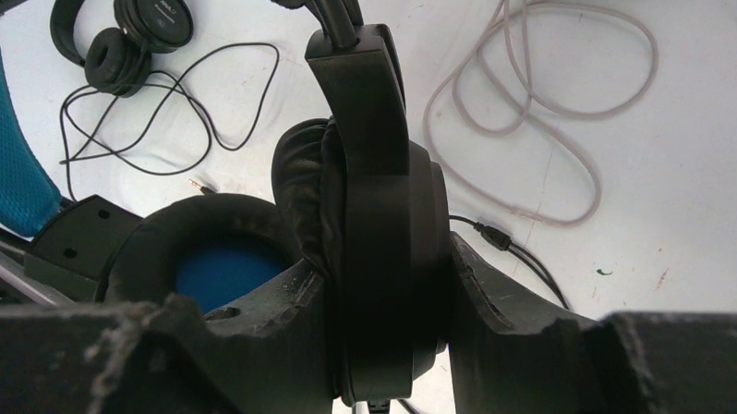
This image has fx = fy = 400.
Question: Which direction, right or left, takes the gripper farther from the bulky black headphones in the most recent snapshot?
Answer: Right

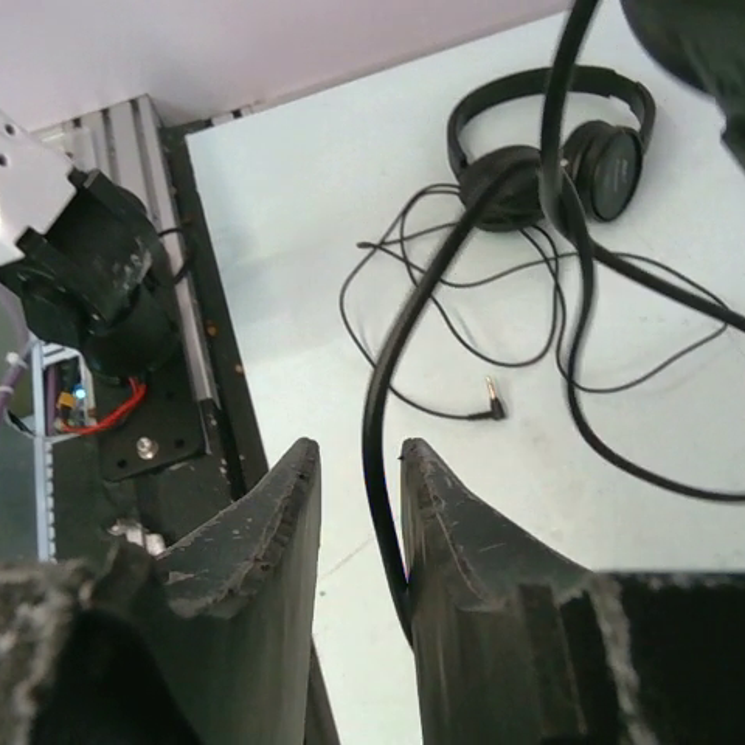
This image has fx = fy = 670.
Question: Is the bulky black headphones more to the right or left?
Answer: Right

